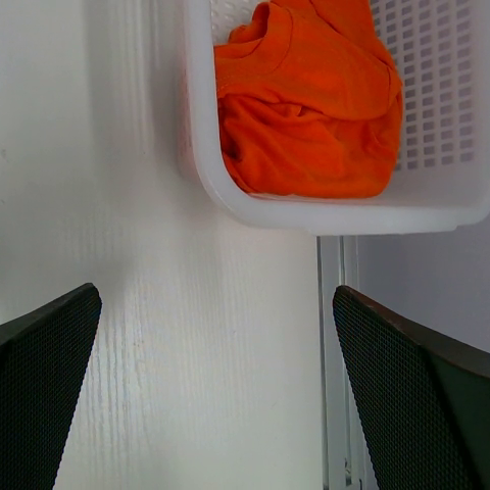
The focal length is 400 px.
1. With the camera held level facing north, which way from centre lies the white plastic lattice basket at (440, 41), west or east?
East.
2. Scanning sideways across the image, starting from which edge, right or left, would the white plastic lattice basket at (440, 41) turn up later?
Left.
